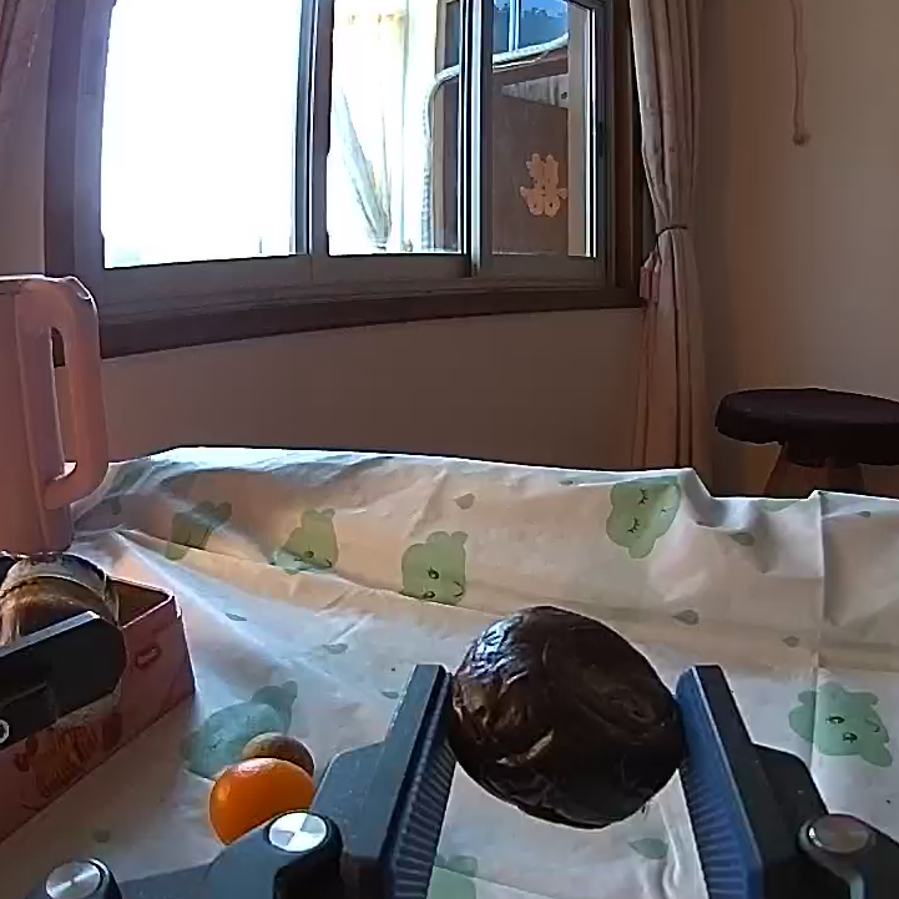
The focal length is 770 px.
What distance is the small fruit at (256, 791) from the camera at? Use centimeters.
The small fruit at (256, 791) sits about 22.3 cm away.
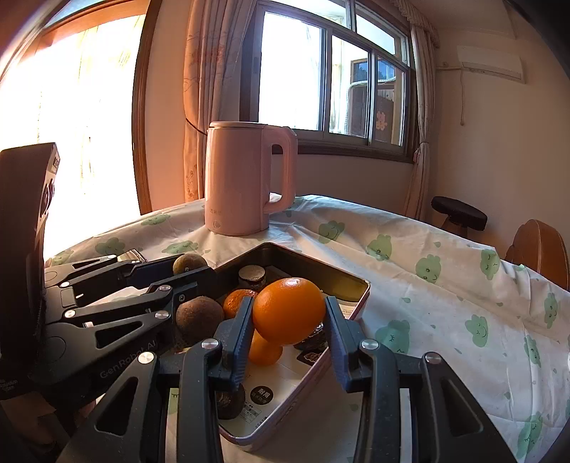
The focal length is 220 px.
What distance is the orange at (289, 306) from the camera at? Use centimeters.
The orange at (289, 306) sits about 10.1 cm away.
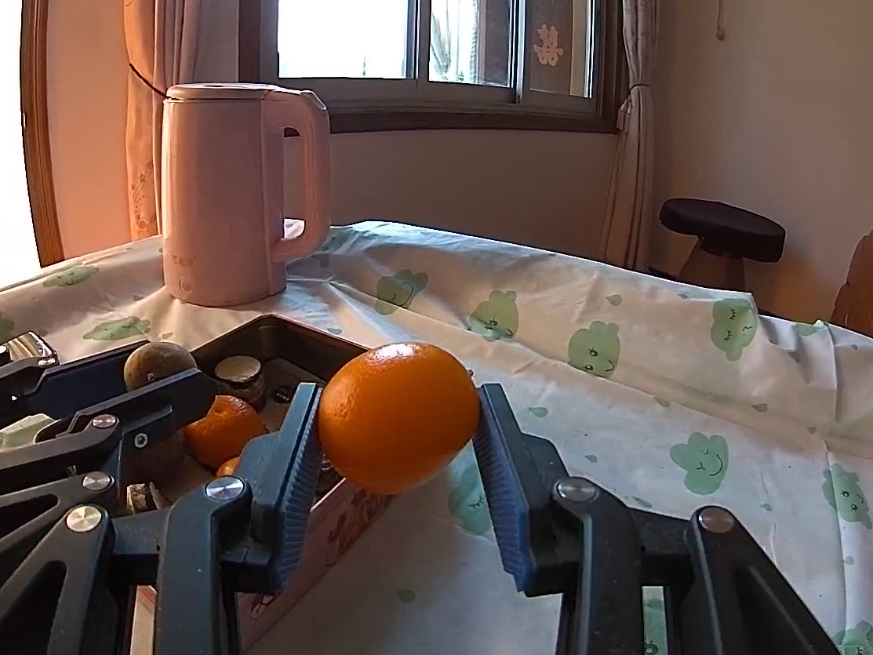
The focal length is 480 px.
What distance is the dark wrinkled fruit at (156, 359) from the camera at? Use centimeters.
The dark wrinkled fruit at (156, 359) sits about 15.1 cm away.
